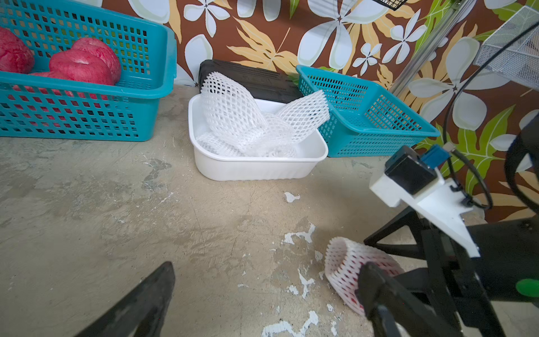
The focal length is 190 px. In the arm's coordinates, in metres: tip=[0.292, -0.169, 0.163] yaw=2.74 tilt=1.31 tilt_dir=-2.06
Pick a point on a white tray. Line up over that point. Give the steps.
White tray: at (219, 167)
Going straight down, the gripper lands at: (222, 329)
Error right in the image ≈ -0.039 m
Error up in the image ≈ 0.164 m
Image right, in the arm's axes = (cos(yaw), sin(yaw)) = (cos(2.74), sin(2.74)) = (-0.920, 0.391)
Image up, in the arm's axes = (-sin(yaw), cos(yaw)) = (-0.391, -0.920)
Move = error right * image right + error up * image up = -0.039 * (-0.920, 0.391) + 0.164 * (-0.391, -0.920) = (-0.028, -0.166) m
Goal = tip + move = (0.292, -0.169) + (-0.028, -0.166) = (0.264, -0.335) m
Length of the move = sqrt((-0.028)^2 + (-0.166)^2) = 0.168 m
Lined up to begin with (within 0.02 m)? 0.168 >= 0.02, so no
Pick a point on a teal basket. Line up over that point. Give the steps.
Teal basket: at (49, 108)
Going straight down, the gripper lands at: (222, 329)
Error right in the image ≈ -0.247 m
Error up in the image ≈ 0.174 m
Image right, in the arm's axes = (cos(yaw), sin(yaw)) = (cos(2.74), sin(2.74)) = (-0.920, 0.391)
Image up, in the arm's axes = (-sin(yaw), cos(yaw)) = (-0.391, -0.920)
Move = error right * image right + error up * image up = -0.247 * (-0.920, 0.391) + 0.174 * (-0.391, -0.920) = (0.159, -0.257) m
Goal = tip + move = (0.292, -0.169) + (0.159, -0.257) = (0.451, -0.426) m
Length of the move = sqrt(0.159^2 + (-0.257)^2) = 0.302 m
Lined up to begin with (within 0.02 m)? 0.302 >= 0.02, so no
